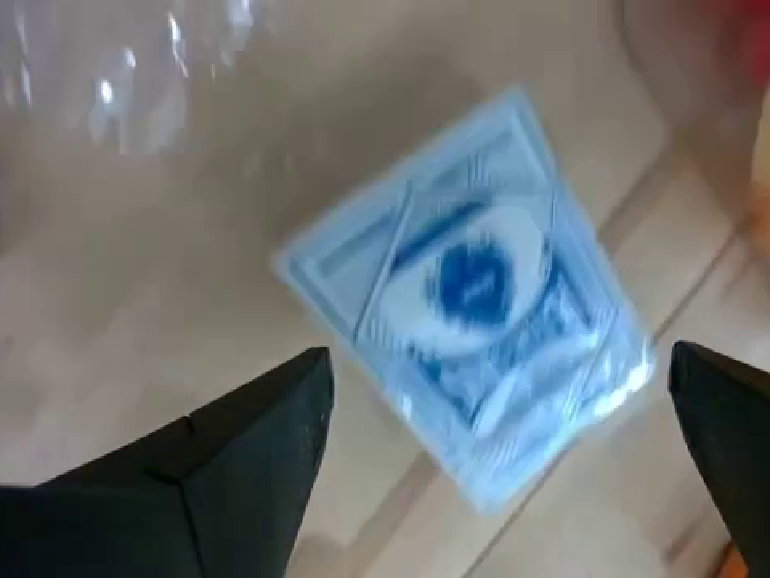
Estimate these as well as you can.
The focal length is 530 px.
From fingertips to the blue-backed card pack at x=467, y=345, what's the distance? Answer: 0.011m
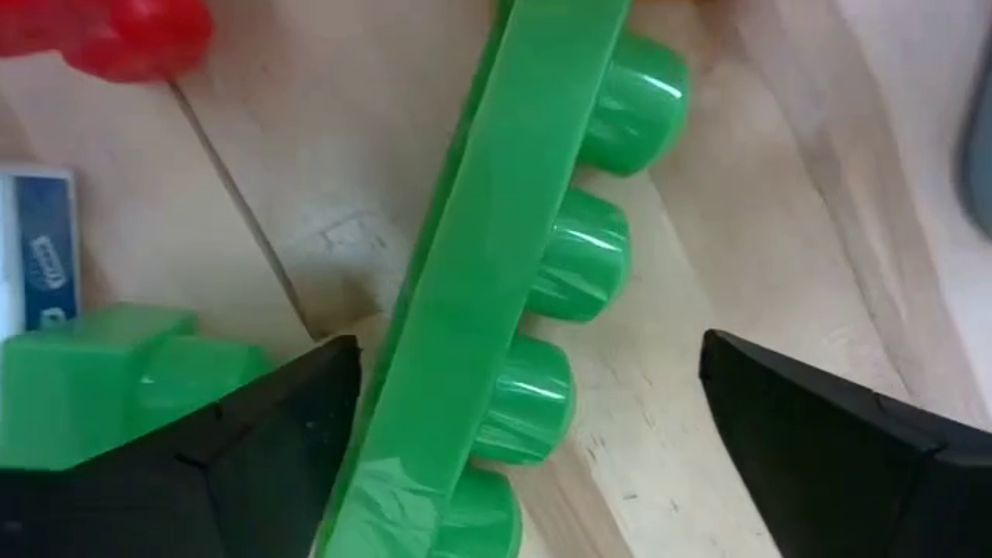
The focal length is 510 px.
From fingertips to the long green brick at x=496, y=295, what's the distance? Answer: 0.024m
